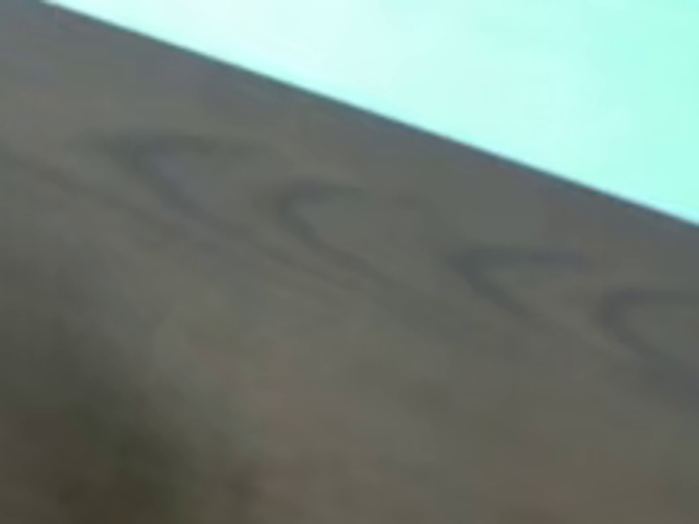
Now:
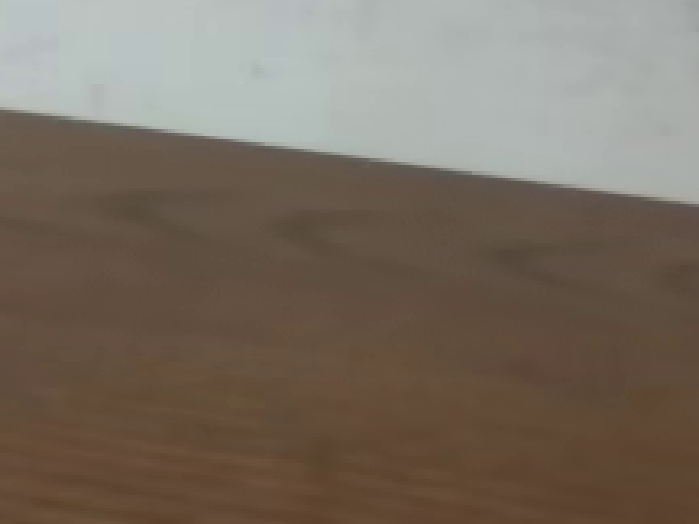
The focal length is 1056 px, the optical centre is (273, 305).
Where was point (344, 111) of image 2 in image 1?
[359, 70]
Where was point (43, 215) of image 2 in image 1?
[54, 158]
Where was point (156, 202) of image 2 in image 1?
[161, 152]
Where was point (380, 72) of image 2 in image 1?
[401, 46]
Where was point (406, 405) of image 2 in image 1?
[328, 436]
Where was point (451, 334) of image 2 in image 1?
[389, 356]
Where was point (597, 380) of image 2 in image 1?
[499, 425]
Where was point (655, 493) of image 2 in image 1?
out of view
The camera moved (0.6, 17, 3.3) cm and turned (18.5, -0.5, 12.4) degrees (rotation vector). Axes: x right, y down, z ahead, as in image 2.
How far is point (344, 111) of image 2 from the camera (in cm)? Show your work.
In image 1: (359, 70)
Lens distortion: small
With the camera's turn undone = (359, 70) rotated by (-18.5, 0.5, -12.4) degrees = (352, 399)
Disparity in y = 399 - 111 = 288 px
Pixels from centre = 399 - 305 = 94 px
Depth = (focal length * move down - pixels from centre * move ahead) / disparity = (1056 * 17 - 94 * 3.3) / 288 = (17952 - 310.2) / 288 = 17641.8 / 288 = 61.3 cm
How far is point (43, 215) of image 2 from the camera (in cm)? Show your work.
In image 1: (54, 158)
Lens distortion: small
With the camera's turn undone = (54, 158) rotated by (-18.5, 0.5, -12.4) degrees = (71, 550)
Disparity in y = 550 - 215 = 335 px
Pixels from centre = 550 - 305 = 245 px
Depth = (focal length * move down - pixels from centre * move ahead) / disparity = (1056 * 17 - 245 * 3.3) / 335 = (17952 - 808.5) / 335 = 17143.5 / 335 = 51.2 cm
